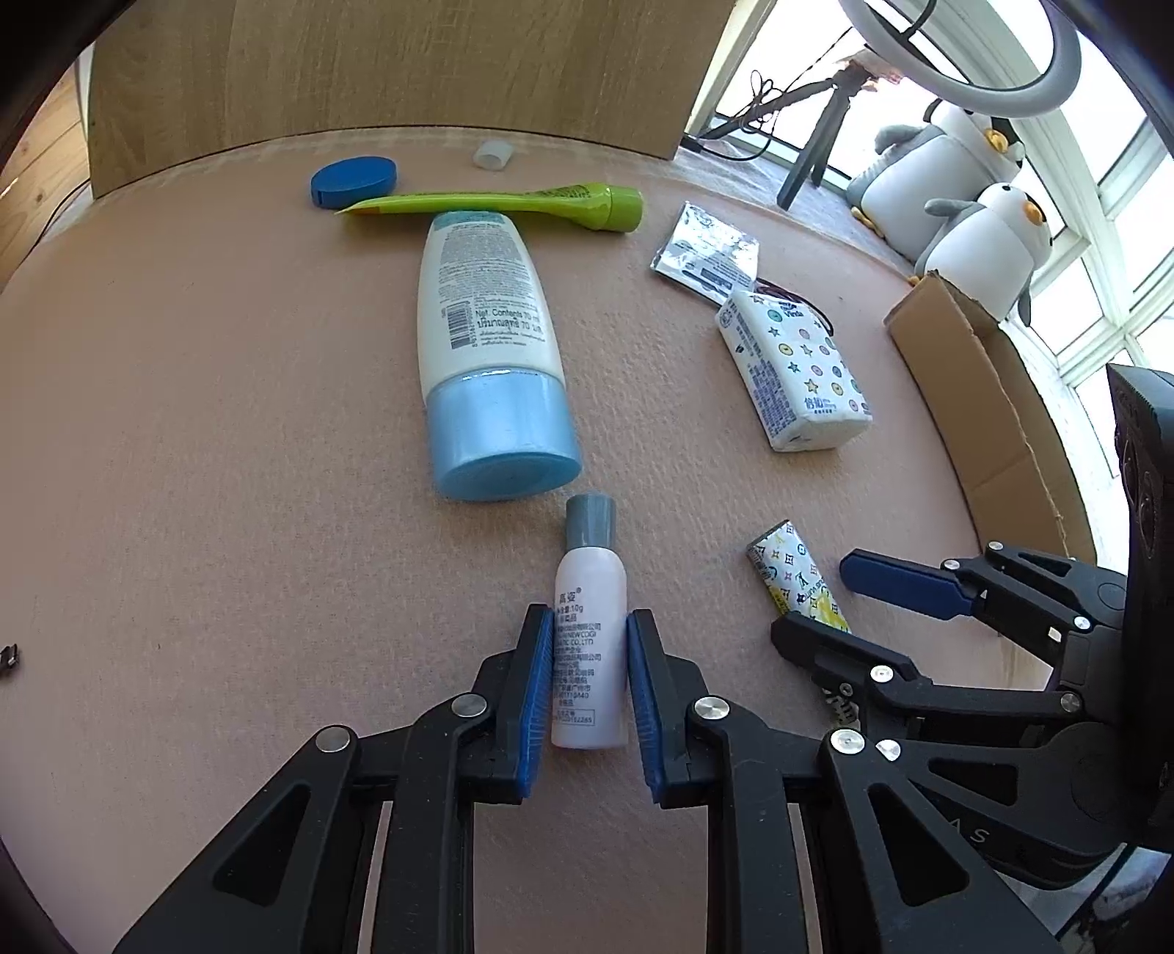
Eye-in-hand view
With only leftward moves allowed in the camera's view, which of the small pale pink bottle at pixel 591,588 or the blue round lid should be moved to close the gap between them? the small pale pink bottle
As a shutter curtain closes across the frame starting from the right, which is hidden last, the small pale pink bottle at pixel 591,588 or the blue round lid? the blue round lid
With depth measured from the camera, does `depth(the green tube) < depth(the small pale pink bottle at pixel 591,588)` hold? no
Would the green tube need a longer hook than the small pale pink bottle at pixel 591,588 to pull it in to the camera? yes
